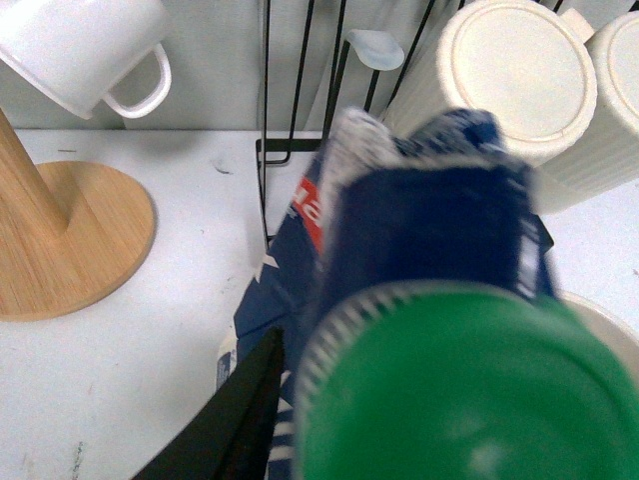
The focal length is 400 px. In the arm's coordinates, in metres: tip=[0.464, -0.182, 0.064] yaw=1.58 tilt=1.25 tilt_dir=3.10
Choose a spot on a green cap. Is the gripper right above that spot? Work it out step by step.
Green cap: at (463, 390)
Spot straight below the gripper: (354, 330)
Error right in the image ~ 0.012 m
Error up in the image ~ -0.026 m
Image right, in the arm's axes = (cos(yaw), sin(yaw)) = (cos(1.58), sin(1.58)) = (-0.009, 1.000)
Image up, in the arm's axes = (-sin(yaw), cos(yaw)) = (-1.000, -0.009)
Move = error right * image right + error up * image up = 0.012 * (-0.009, 1.000) + (-0.026) * (-1.000, -0.009) = (0.026, 0.012) m
New position = tip + move = (0.464, -0.182) + (0.026, 0.012) = (0.490, -0.170) m
Length of the move = sqrt(0.026**2 + 0.012**2) = 0.029 m
Lined up (within 0.02 m)? 0.029 >= 0.02, so no
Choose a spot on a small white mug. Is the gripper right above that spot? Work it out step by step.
Small white mug: at (85, 44)
Spot straight below the gripper: (354, 330)
Error right in the image ~ -0.112 m
Error up in the image ~ 0.124 m
Image right, in the arm's axes = (cos(yaw), sin(yaw)) = (cos(1.58), sin(1.58)) = (-0.009, 1.000)
Image up, in the arm's axes = (-sin(yaw), cos(yaw)) = (-1.000, -0.009)
Move = error right * image right + error up * image up = -0.112 * (-0.009, 1.000) + 0.124 * (-1.000, -0.009) = (-0.123, -0.113) m
New position = tip + move = (0.464, -0.182) + (-0.123, -0.113) = (0.341, -0.295) m
Length of the move = sqrt((-0.123)**2 + (-0.113)**2) = 0.167 m
Lined up (within 0.02 m)? 0.167 >= 0.02, so no
